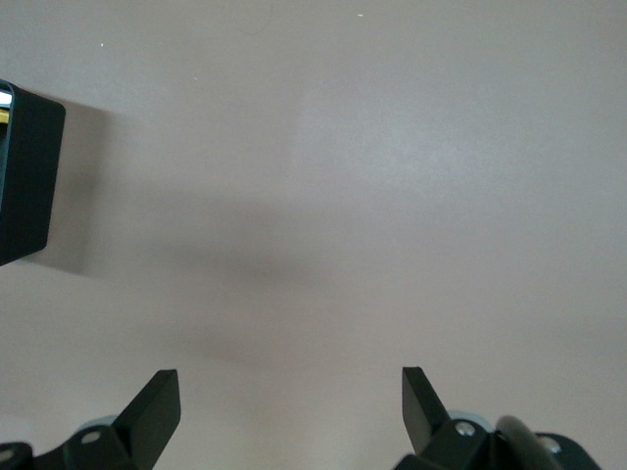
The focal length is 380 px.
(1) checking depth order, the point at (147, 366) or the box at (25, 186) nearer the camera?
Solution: box at (25, 186)
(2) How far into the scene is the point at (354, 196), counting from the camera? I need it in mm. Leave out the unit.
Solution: 540
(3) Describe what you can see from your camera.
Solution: A mostly bare, pale surface fills the view, with soft shadows across it. A dark, box-like object is cut off by the left edge, with a bit of yellow showing inside it. Two black gripper fingers reach in from the bottom corners.
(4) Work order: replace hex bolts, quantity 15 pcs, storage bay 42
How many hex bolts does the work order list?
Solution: 15 pcs
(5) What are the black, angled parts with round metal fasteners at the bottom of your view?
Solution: The fingers of your gripper
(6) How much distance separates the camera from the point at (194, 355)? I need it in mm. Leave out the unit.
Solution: 591
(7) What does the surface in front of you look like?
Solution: It is a plain, smooth, pale grey-beige surface with a soft sheen.
